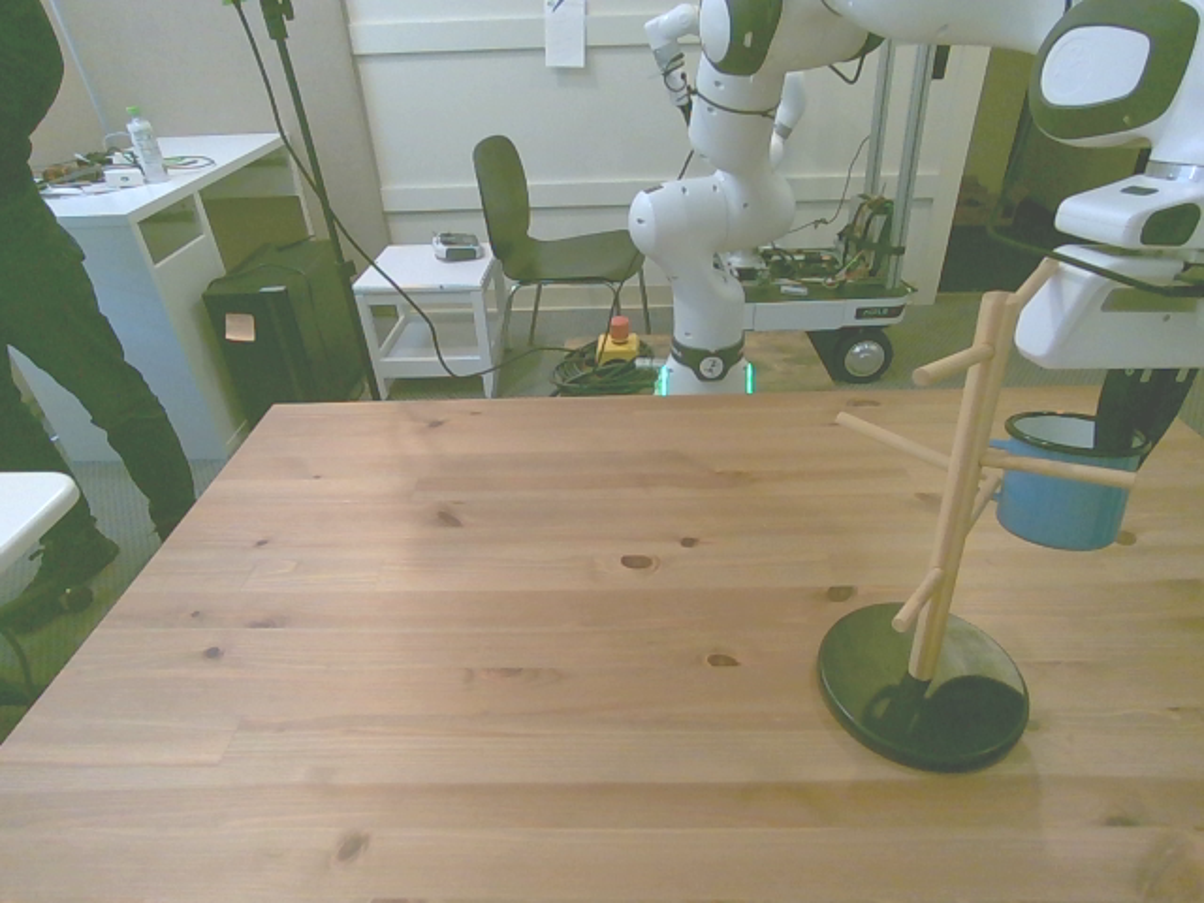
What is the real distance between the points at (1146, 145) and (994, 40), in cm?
18.6
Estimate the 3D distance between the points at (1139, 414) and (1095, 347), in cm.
7.7
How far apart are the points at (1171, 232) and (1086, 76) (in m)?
0.12
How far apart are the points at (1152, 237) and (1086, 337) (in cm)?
6.7
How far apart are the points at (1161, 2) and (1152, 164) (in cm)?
9.1
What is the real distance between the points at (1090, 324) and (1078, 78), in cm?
16.0
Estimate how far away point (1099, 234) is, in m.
0.44
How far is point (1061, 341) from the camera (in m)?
0.47
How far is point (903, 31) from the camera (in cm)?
63.0
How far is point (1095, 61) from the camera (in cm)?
45.9
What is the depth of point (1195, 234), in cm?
42.8
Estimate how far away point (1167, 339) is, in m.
0.48
